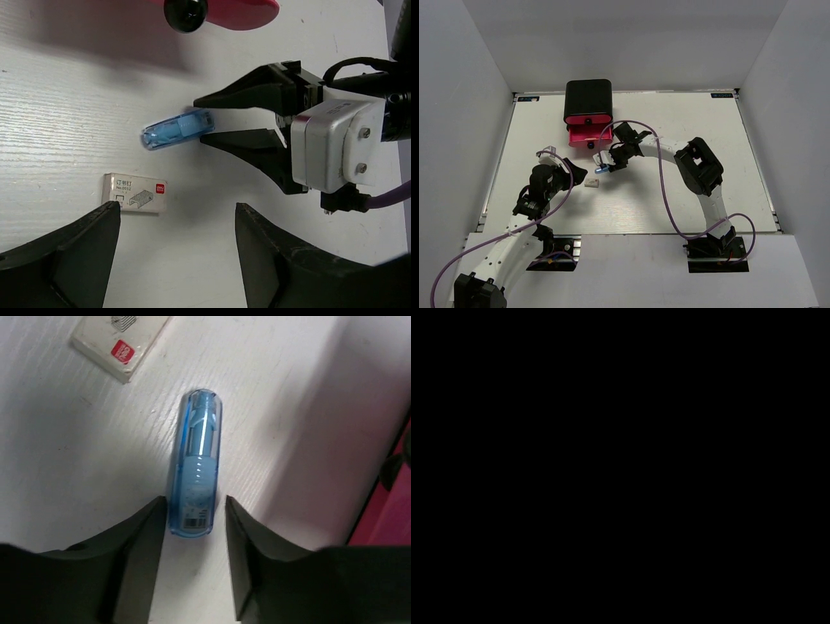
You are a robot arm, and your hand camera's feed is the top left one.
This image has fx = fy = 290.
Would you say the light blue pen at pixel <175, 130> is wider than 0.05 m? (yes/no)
No.
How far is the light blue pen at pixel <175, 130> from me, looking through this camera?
27.4 cm from the camera.
